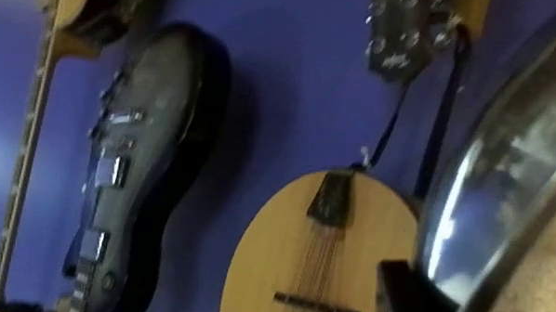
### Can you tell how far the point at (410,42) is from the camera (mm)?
672 mm

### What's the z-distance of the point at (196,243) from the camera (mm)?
1001 mm

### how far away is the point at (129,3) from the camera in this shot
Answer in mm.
1263 mm

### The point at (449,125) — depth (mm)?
723 mm

